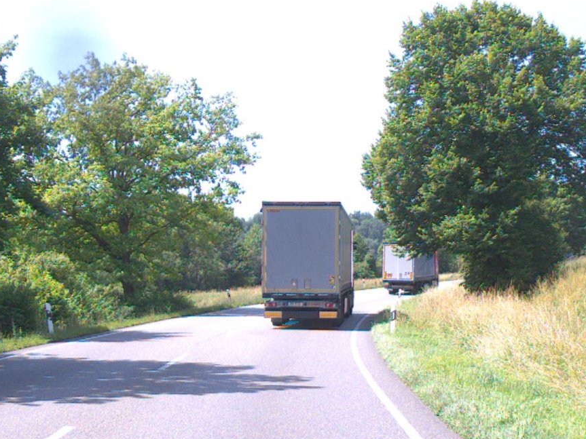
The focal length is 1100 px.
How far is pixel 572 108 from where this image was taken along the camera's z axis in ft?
141

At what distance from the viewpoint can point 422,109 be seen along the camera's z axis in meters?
44.6

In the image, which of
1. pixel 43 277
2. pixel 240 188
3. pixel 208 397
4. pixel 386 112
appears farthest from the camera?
pixel 240 188

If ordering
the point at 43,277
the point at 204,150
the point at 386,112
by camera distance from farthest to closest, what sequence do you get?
the point at 204,150 > the point at 386,112 > the point at 43,277

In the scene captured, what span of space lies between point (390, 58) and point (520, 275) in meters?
10.00

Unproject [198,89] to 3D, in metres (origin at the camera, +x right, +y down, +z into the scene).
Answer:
(-4.63, -6.04, 53.98)

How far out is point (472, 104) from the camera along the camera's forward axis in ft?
143

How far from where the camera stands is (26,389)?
15.8 m

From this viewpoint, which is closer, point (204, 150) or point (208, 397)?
point (208, 397)

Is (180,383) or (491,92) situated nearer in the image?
(180,383)

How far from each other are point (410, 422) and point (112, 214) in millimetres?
46805

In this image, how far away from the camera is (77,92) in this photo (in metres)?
51.6

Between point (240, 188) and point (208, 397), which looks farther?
point (240, 188)

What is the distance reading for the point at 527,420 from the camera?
34.5ft

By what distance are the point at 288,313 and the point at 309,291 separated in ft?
3.21

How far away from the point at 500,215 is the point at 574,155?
4.08 meters

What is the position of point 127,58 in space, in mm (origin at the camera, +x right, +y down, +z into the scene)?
(-7735, -7200, 51705)

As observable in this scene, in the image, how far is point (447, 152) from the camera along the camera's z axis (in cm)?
4402

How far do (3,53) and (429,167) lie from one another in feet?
61.6

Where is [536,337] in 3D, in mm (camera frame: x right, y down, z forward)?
(4328, 2011, 19540)

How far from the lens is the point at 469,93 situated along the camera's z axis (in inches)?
1717

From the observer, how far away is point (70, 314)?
38.8 meters

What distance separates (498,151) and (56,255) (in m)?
17.9
